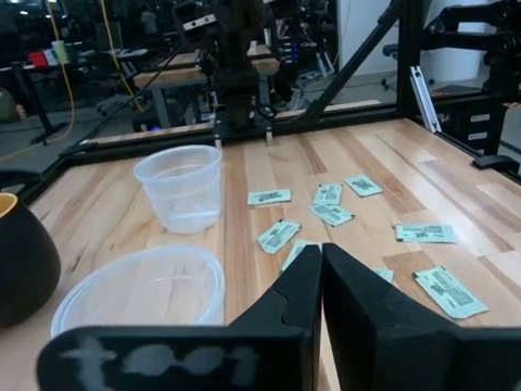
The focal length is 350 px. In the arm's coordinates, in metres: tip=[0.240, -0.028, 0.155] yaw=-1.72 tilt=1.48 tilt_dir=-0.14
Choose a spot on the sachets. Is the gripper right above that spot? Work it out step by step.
Sachets: pixel (334, 212)
Where the gripper would land: below the image
Offset right in the image ≈ 0.030 m
Offset up in the image ≈ 0.318 m
Image right, in the arm's axes = (cos(yaw), sin(yaw)) = (cos(-1.72), sin(-1.72)) = (-0.149, -0.989)
Image up, in the arm's axes = (-sin(yaw), cos(yaw)) = (0.989, -0.149)
Move = offset right × image right + offset up × image up = 0.030 × (-0.149, -0.989) + 0.318 × (0.989, -0.149) = (0.310, -0.077) m
Target = tip + move = (0.240, -0.028) + (0.310, -0.077) = (0.550, -0.105) m
Length of the move = √(0.310² + (-0.077)²) = 0.319 m
Lined up (within 0.02 m)? 0.319 ≥ 0.02, so no
